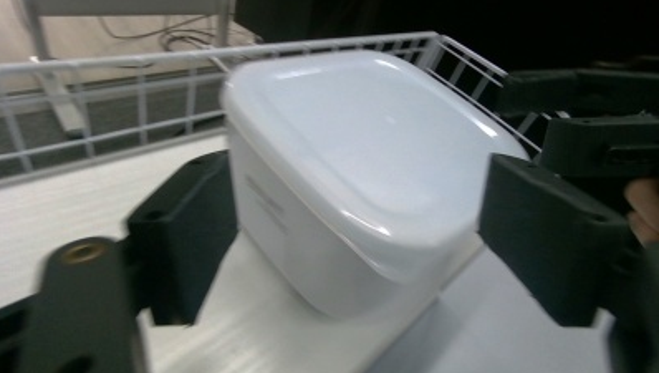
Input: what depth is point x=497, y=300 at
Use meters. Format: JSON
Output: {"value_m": 0.458}
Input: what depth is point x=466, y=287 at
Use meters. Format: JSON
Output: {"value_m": 0.457}
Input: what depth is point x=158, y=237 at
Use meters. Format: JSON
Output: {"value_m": 0.072}
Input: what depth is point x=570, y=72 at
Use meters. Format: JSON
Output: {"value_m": 0.203}
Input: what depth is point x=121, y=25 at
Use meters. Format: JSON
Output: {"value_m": 1.826}
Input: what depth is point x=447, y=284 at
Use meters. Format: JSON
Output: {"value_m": 0.448}
